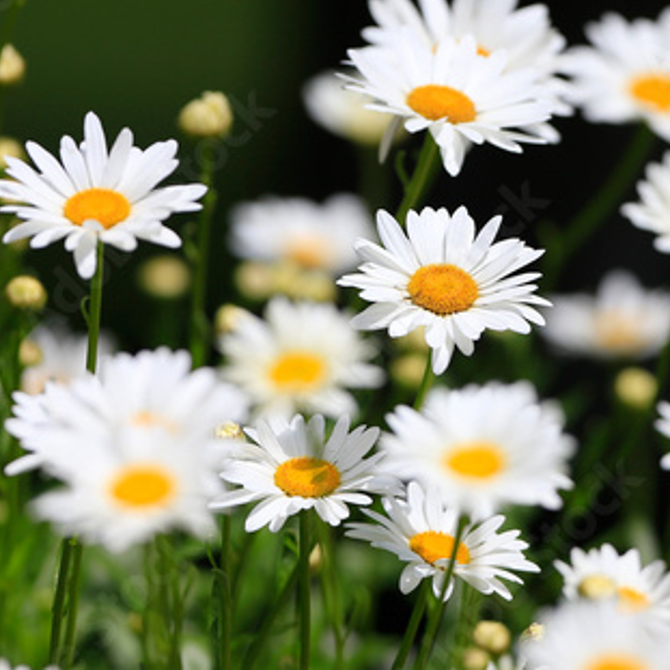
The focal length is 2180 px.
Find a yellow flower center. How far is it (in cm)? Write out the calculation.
Location: (442, 289)
Endpoints: (406, 287), (479, 294)
Size in the image = √((479 − 406)² + (294 − 287)²) = 73 px
True size ≈ 1.6 cm
Distance = focal length × true size ÷ size in the image = 2180 × 1.6 ÷ 73 = 47.8 cm
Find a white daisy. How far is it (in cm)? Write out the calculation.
Location: (121, 406)
Endpoints: (5, 427), (235, 388)
Size in the image = √((235 − 5)² + (427 − 388)²) = 233 px
True size ≈ 4.4 cm
Distance = focal length × true size ÷ size in the image = 2180 × 4.4 ÷ 233 = 41.2 cm
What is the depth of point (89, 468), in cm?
38.8
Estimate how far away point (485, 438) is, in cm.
42.4
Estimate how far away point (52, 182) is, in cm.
47.5
